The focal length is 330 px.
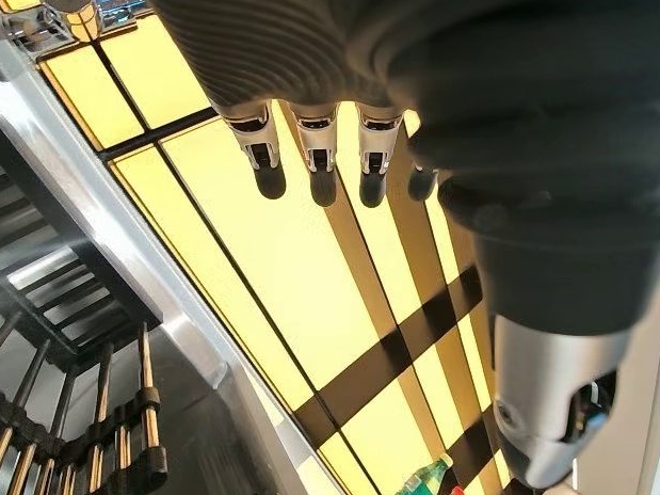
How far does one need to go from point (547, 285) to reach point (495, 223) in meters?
0.015

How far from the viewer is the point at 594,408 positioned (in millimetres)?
67

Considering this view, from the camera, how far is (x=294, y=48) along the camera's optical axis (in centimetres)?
7.0

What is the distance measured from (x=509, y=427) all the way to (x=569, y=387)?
0.023 meters

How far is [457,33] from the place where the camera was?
5.0 cm

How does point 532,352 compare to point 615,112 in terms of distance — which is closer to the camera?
point 615,112

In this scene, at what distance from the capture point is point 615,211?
0.165 ft

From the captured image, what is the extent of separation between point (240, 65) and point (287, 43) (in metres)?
0.015

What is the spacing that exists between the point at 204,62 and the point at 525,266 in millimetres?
81

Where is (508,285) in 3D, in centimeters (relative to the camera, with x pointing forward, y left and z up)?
(6.5, -3.5, -0.8)

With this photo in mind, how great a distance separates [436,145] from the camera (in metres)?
0.062

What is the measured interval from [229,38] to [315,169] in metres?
0.095

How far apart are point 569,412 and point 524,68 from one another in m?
0.070

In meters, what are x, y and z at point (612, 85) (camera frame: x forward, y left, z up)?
(0.044, -0.038, 0.021)

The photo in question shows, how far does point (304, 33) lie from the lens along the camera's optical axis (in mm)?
66

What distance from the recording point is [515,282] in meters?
0.063

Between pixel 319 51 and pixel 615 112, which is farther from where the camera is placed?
pixel 319 51

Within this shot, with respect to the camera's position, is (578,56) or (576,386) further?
(576,386)

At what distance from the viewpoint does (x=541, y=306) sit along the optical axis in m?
0.062

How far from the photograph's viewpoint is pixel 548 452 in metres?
0.076

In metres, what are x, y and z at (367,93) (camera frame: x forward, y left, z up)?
(0.079, -0.009, 0.035)
